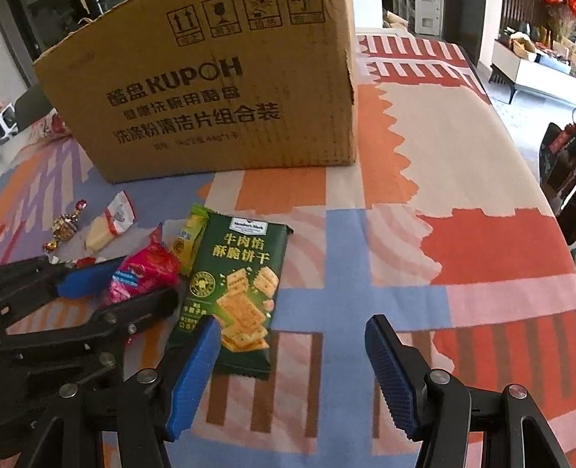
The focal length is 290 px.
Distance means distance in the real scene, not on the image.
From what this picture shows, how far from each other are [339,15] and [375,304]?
0.146 m

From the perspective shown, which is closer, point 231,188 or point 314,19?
point 314,19

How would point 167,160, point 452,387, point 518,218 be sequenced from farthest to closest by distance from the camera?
1. point 167,160
2. point 518,218
3. point 452,387

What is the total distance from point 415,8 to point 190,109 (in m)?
3.432

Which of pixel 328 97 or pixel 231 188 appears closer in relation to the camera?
pixel 328 97

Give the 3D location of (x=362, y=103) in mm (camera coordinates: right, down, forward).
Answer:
(70, -125, 249)

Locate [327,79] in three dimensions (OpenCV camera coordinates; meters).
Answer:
(0.021, -0.085, 0.141)

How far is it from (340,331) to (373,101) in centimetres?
21.9

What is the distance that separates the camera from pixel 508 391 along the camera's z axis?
5.8 centimetres

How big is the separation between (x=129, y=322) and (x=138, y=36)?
15.4 cm

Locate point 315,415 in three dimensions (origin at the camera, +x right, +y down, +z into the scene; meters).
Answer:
(0.012, 0.082, 0.111)

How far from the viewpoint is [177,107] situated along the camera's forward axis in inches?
6.48

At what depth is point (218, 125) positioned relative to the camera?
17.7 cm

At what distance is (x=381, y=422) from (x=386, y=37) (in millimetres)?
473

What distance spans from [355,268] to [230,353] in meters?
0.078

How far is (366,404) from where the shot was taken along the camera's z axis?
0.110 m

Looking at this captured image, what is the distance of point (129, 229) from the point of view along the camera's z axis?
20.1 cm

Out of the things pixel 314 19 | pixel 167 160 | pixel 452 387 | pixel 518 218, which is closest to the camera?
pixel 452 387

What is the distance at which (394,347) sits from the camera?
0.291 ft

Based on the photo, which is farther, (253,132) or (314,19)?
(253,132)

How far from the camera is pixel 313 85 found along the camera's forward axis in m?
0.145

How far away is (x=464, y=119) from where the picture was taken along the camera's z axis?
0.718ft

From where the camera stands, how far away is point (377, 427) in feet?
0.337
